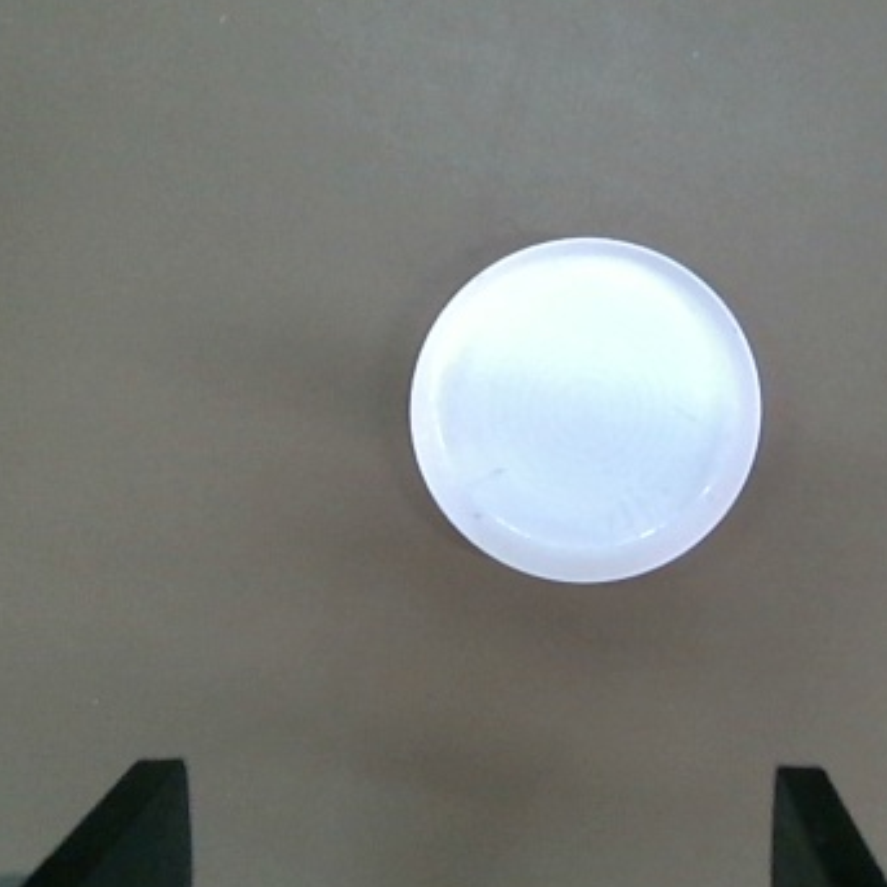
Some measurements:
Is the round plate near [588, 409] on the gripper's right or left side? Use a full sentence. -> To bring the tool in line with the round plate near [588, 409], nudge it right.
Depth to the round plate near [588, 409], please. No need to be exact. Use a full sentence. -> From the lens, the round plate near [588, 409] is about 0.54 m away.
